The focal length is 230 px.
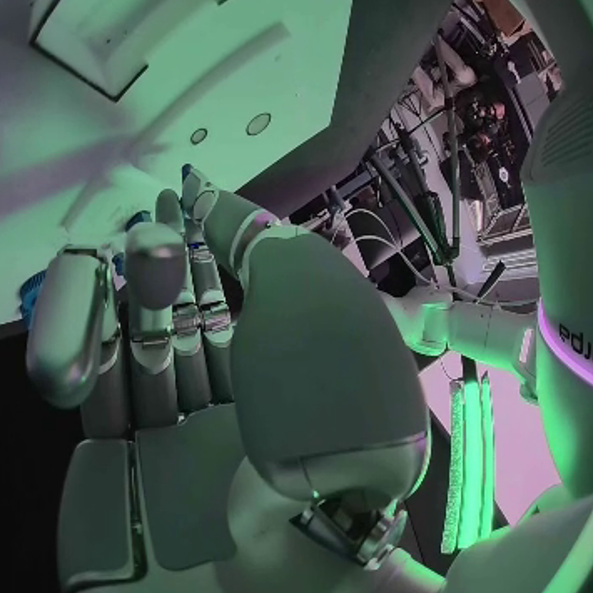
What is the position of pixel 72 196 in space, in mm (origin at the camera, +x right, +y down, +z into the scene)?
(-134, -47, 85)

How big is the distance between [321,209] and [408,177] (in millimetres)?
947

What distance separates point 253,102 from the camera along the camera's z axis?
5.04 inches

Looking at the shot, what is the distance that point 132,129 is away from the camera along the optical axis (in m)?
0.085

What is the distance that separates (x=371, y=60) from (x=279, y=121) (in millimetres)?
107

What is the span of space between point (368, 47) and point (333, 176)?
15.21 inches

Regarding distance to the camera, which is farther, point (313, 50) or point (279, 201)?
point (279, 201)

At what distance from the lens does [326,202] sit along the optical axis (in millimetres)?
1493

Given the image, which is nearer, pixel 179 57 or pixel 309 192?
pixel 179 57

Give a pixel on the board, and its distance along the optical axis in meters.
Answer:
[55, 154], 0.057 meters

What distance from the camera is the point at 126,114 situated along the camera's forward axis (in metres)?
0.074

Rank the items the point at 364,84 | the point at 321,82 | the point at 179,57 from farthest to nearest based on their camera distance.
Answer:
the point at 364,84 → the point at 321,82 → the point at 179,57

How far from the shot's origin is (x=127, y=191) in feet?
0.396

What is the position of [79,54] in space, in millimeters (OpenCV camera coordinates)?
(-61, -57, 28)

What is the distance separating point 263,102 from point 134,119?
9.1 centimetres

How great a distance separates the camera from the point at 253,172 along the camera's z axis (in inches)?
9.25

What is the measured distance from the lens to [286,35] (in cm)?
9.4

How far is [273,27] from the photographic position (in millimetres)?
84
